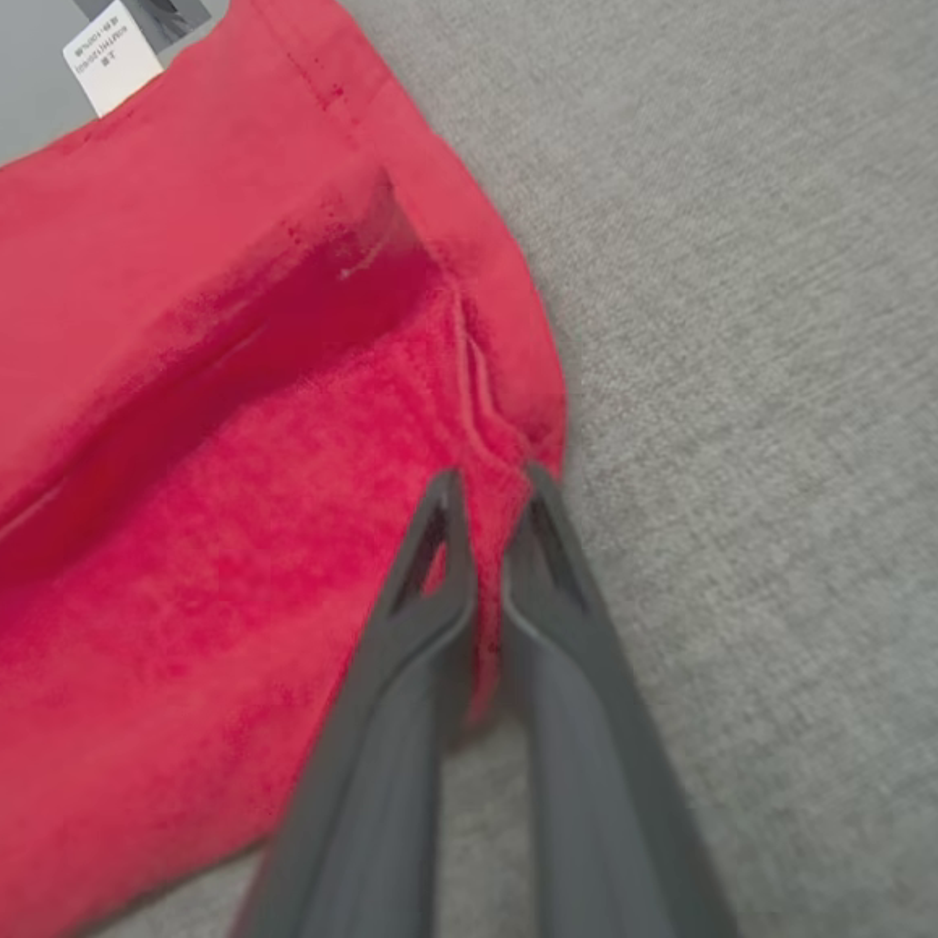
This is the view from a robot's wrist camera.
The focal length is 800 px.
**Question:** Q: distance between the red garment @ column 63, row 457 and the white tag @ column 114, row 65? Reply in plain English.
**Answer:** Estimated: 17.6 centimeters.

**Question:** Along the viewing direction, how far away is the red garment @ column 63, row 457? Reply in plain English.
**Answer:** Somewhere near 11.9 centimeters.

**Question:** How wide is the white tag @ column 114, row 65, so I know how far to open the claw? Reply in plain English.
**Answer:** roughly 2.4 centimeters

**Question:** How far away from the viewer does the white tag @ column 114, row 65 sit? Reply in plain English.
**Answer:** 24.3 centimeters, roughly.

